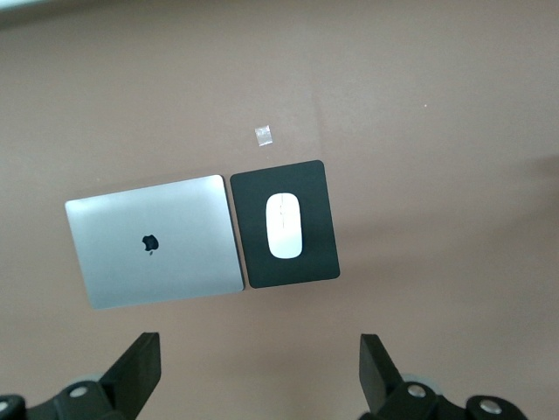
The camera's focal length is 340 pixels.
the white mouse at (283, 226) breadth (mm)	58
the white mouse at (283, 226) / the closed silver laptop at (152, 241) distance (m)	0.242
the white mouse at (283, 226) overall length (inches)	4.4
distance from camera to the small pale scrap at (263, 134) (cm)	56.9
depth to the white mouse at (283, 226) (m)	0.574
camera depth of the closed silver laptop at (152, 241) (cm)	61.1
